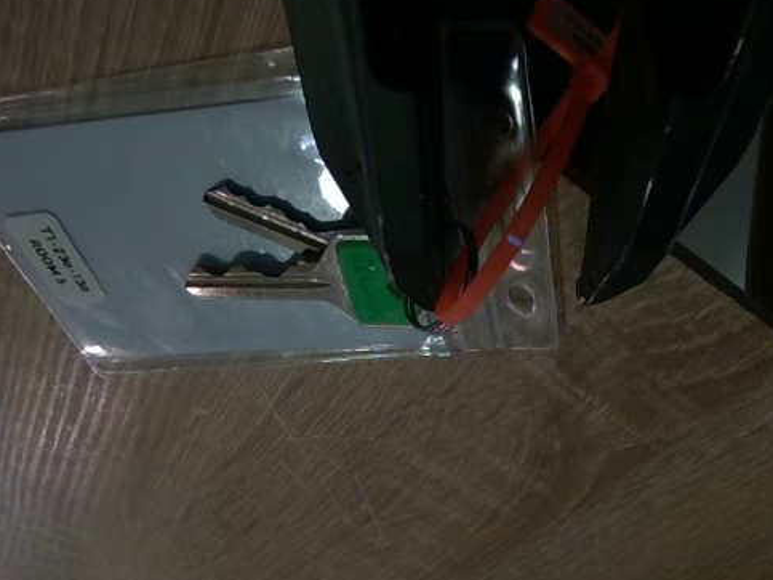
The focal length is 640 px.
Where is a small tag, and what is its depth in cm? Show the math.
Position in the image: (61, 273)
Opposite edges: (21, 214), (82, 305)
Span in the image = √((82 - 21)² + (305 - 214)²) = 110 px
Physical span ≈ 2.2 cm
Distance from the camera = focal length × physical span / span in the image = 640 × 2.2 / 110 = 12.8 cm
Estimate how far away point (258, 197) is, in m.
0.119
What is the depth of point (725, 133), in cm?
7.1
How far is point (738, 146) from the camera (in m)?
0.074
